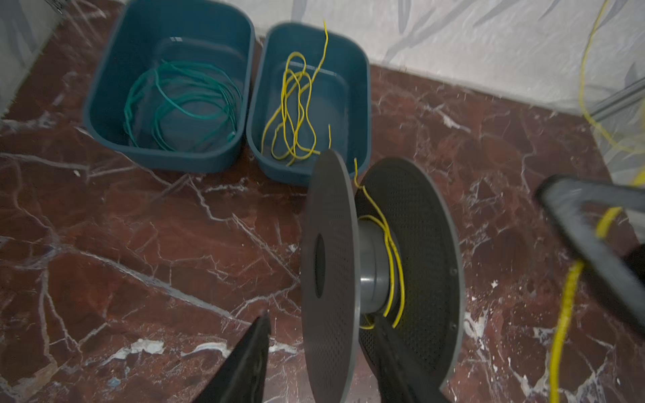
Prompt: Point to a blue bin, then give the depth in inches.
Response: x=279, y=170, 11 in

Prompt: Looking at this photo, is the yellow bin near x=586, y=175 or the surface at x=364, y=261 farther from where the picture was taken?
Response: not in view

